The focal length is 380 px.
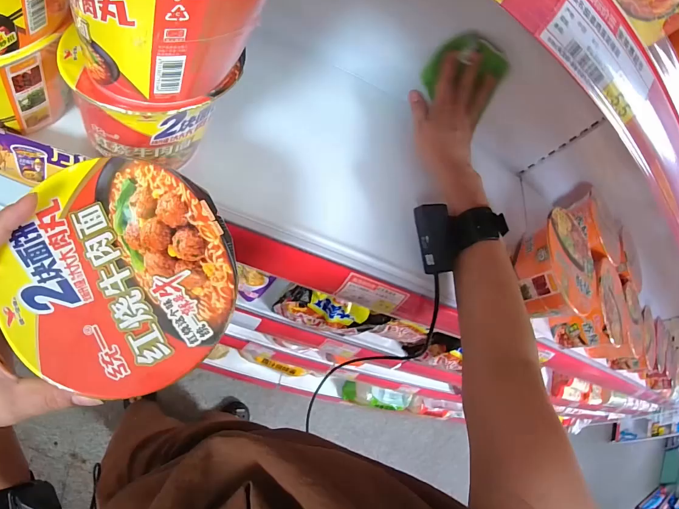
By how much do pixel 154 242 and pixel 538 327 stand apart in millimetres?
524

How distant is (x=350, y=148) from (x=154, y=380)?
0.335 meters

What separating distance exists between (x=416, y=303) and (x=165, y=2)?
0.392m

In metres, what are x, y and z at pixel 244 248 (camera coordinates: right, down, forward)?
(-0.088, -0.005, 0.339)

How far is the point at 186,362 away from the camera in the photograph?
17.0 centimetres

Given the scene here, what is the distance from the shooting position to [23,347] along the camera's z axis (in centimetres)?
13.1

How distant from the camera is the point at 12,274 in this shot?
13.9cm

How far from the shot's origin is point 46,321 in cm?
14.3

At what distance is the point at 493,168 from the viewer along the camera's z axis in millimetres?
501

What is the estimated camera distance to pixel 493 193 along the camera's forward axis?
504 mm

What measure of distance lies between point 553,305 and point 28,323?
0.483m

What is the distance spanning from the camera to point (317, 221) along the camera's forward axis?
14.38 inches

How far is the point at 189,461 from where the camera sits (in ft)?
0.542

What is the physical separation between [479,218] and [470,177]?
0.160 feet

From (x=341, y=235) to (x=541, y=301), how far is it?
25.7cm

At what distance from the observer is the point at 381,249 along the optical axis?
38.3 cm

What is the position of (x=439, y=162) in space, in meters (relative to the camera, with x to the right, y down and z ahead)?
(0.117, -0.102, 0.408)

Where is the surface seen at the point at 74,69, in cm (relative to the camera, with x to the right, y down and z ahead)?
(-16.6, -12.4, 17.6)
